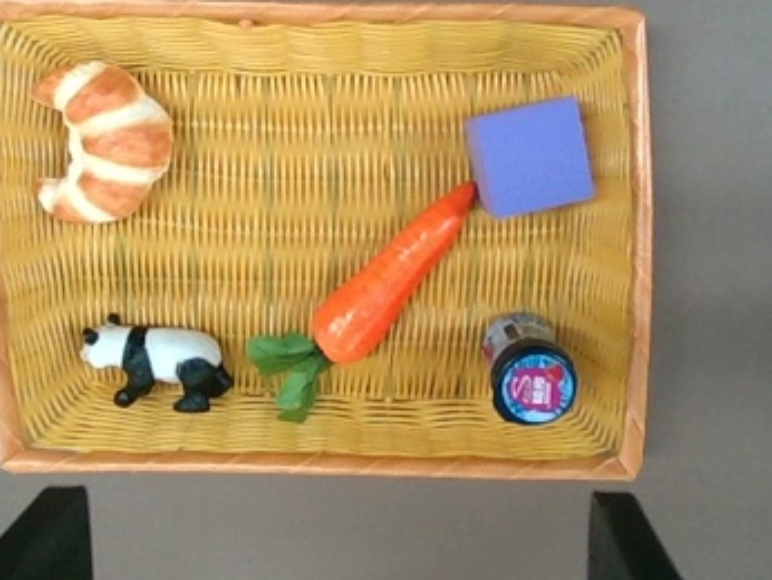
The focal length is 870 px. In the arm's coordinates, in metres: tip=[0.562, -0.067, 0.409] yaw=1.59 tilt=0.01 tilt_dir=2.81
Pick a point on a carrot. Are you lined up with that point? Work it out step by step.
Carrot: at (358, 313)
Where the gripper would land: (375, 271)
Gap right in the image ≈ -0.010 m
Gap up in the image ≈ -0.025 m
Image right, in the arm's axes = (cos(yaw), sin(yaw)) = (cos(1.59), sin(1.59)) = (-0.019, 1.000)
Image up, in the arm's axes = (-sin(yaw), cos(yaw)) = (-1.000, -0.019)
Move = gap right × image right + gap up × image up = -0.010 × (-0.019, 1.000) + (-0.025) × (-1.000, -0.019) = (0.025, -0.010) m
Goal = tip + move = (0.562, -0.067) + (0.025, -0.010) = (0.587, -0.077) m
Length of the move = √(0.025² + (-0.010)²) = 0.027 m
Lined up (within 0.02 m)? 0.027 ≥ 0.02, so no
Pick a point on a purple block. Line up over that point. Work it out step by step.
Purple block: at (527, 150)
Where the gripper would land: (375, 271)
Gap right in the image ≈ 0.090 m
Gap up in the image ≈ 0.073 m
Image right, in the arm's axes = (cos(yaw), sin(yaw)) = (cos(1.59), sin(1.59)) = (-0.019, 1.000)
Image up, in the arm's axes = (-sin(yaw), cos(yaw)) = (-1.000, -0.019)
Move = gap right × image right + gap up × image up = 0.090 × (-0.019, 1.000) + 0.073 × (-1.000, -0.019) = (-0.075, 0.089) m
Goal = tip + move = (0.562, -0.067) + (-0.075, 0.089) = (0.487, 0.022) m
Length of the move = √((-0.075)² + 0.089²) = 0.116 m
Lined up already (within 0.02 m)? 0.116 ≥ 0.02, so no
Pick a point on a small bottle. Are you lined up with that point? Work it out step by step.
Small bottle: at (532, 373)
Where the gripper would land: (375, 271)
Gap right in the image ≈ 0.089 m
Gap up in the image ≈ -0.053 m
Image right, in the arm's axes = (cos(yaw), sin(yaw)) = (cos(1.59), sin(1.59)) = (-0.019, 1.000)
Image up, in the arm's axes = (-sin(yaw), cos(yaw)) = (-1.000, -0.019)
Move = gap right × image right + gap up × image up = 0.089 × (-0.019, 1.000) + (-0.053) × (-1.000, -0.019) = (0.051, 0.090) m
Goal = tip + move = (0.562, -0.067) + (0.051, 0.090) = (0.613, 0.023) m
Length of the move = √(0.051² + 0.090²) = 0.103 m
Lined up (within 0.02 m)? 0.103 ≥ 0.02, so no
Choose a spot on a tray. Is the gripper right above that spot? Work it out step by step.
Tray: at (320, 112)
Where the gripper would land: (375, 271)
Gap right in the image ≈ -0.034 m
Gap up in the image ≈ 0.100 m
Image right, in the arm's axes = (cos(yaw), sin(yaw)) = (cos(1.59), sin(1.59)) = (-0.019, 1.000)
Image up, in the arm's axes = (-sin(yaw), cos(yaw)) = (-1.000, -0.019)
Move = gap right × image right + gap up × image up = -0.034 × (-0.019, 1.000) + 0.100 × (-1.000, -0.019) = (-0.099, -0.036) m
Goal = tip + move = (0.562, -0.067) + (-0.099, -0.036) = (0.463, -0.103) m
Length of the move = √((-0.099)² + (-0.036)²) = 0.105 m
Lined up (within 0.02 m)? 0.105 ≥ 0.02, so no
